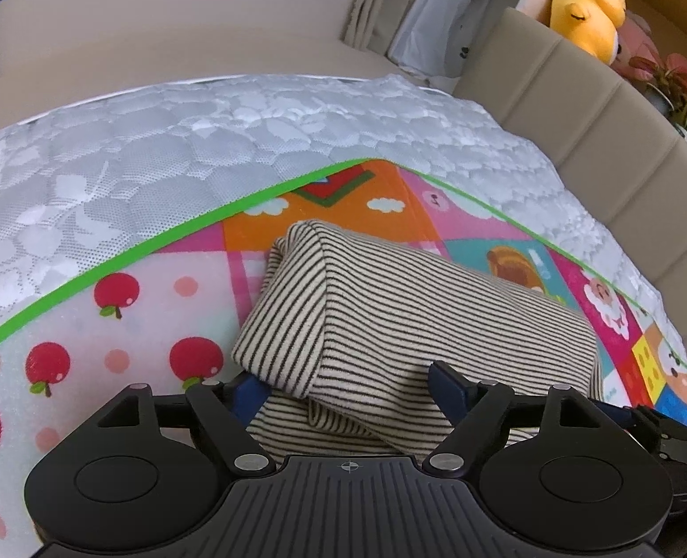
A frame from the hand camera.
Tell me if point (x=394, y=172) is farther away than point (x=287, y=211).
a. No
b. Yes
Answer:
b
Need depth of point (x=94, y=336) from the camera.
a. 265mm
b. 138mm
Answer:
b
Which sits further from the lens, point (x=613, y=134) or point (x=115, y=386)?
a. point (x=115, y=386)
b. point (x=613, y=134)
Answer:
b
